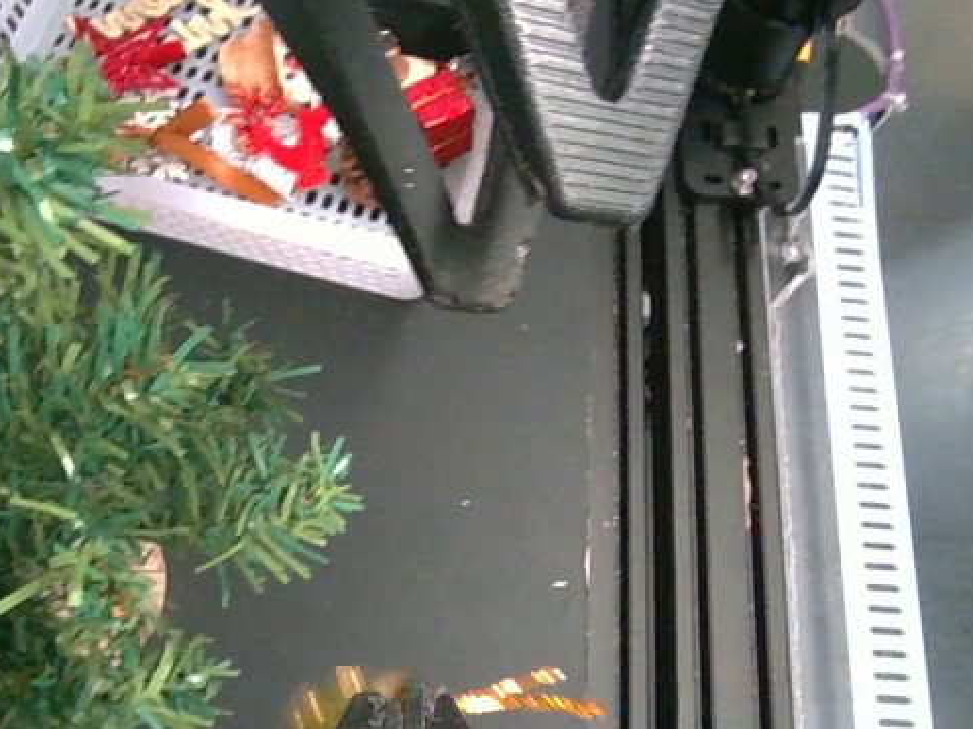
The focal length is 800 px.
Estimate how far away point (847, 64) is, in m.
0.511
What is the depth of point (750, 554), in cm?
42.0
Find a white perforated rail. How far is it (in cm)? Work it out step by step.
Location: (878, 571)
Edge pixels: (837, 522), (908, 516)
Span in the image = √((908 − 837)² + (522 − 516)²) = 71 px
True span ≈ 3.9 cm
Depth = focal length × true span / span in the image = 800 × 3.9 / 71 = 43.9 cm
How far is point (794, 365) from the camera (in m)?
0.446
